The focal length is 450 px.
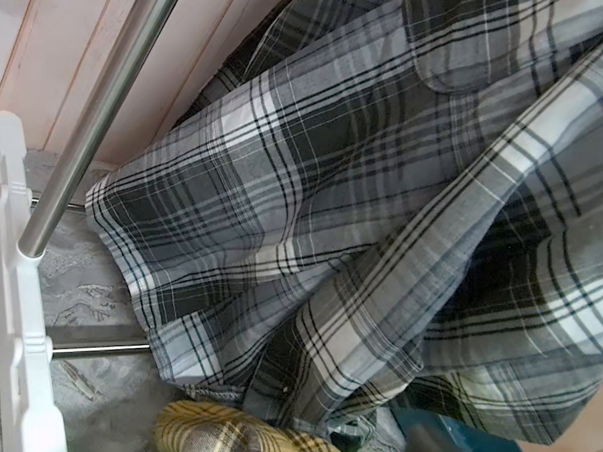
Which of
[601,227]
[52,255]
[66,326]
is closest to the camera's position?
[601,227]

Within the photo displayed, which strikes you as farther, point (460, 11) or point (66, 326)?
point (66, 326)

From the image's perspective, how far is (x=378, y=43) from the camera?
32.7 cm

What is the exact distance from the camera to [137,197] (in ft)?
1.293

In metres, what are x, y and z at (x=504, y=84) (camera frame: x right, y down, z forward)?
(0.108, -0.075, 0.285)

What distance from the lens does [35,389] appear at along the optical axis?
30.3cm

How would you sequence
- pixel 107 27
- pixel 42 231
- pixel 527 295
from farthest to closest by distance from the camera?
pixel 107 27 > pixel 42 231 > pixel 527 295

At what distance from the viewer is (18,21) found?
39.9cm

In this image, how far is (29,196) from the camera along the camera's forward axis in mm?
402

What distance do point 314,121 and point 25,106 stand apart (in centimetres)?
35.3

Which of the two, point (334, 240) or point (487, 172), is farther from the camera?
point (334, 240)

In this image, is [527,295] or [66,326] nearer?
[527,295]

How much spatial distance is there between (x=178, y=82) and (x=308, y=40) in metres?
0.244

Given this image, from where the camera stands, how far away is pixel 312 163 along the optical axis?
0.373 metres

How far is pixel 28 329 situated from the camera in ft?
1.058

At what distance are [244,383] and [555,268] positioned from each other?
262 mm

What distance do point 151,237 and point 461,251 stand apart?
264mm

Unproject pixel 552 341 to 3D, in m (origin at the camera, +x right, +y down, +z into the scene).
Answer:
(0.126, 0.055, 0.286)

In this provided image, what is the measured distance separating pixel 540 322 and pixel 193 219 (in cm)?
25.4

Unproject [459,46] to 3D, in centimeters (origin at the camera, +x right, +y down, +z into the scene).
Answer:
(9.1, -10.3, 30.2)

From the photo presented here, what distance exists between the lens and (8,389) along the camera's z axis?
0.306 m

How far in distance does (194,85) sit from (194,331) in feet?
1.018

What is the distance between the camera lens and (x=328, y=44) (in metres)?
0.338
